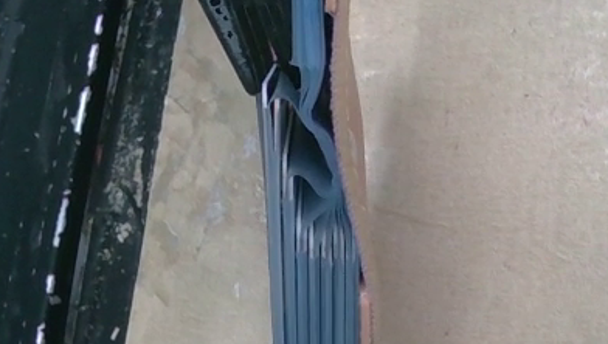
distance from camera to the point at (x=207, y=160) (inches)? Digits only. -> 9.9
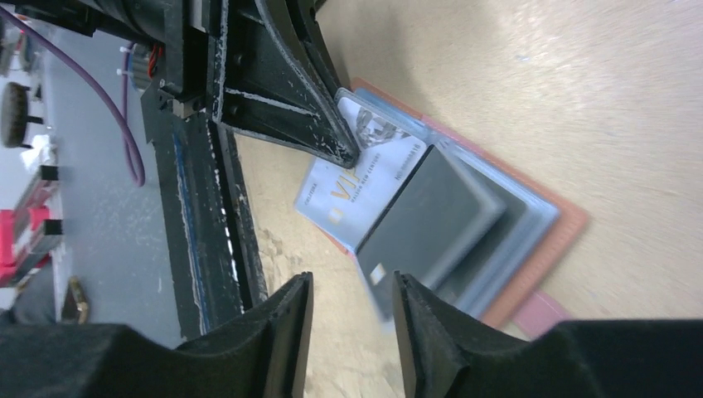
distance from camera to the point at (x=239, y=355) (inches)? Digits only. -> 2.4
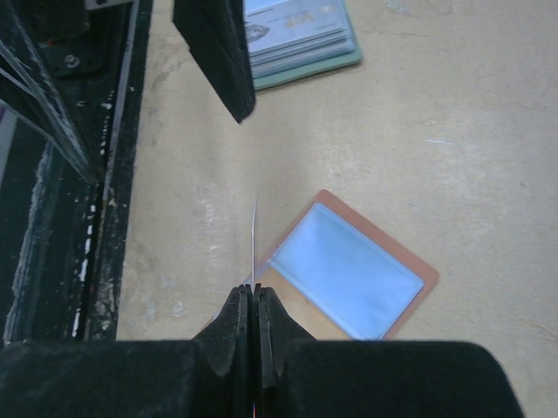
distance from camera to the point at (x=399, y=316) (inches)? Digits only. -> 10.2
